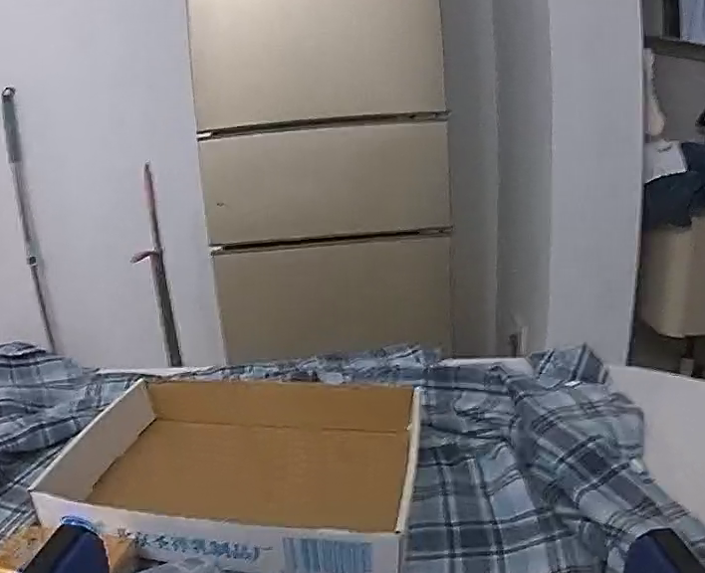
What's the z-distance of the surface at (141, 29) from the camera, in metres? 1.60
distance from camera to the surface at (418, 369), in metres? 0.57
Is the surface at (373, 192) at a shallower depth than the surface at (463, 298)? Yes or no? Yes.
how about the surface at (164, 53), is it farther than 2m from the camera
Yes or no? No.
